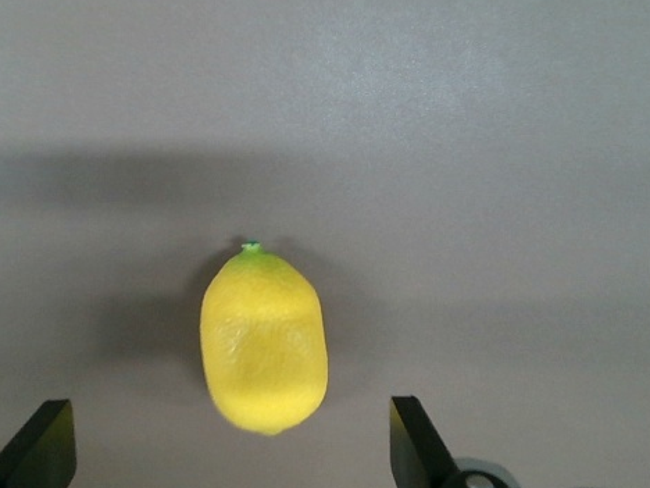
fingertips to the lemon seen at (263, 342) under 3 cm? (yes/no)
no

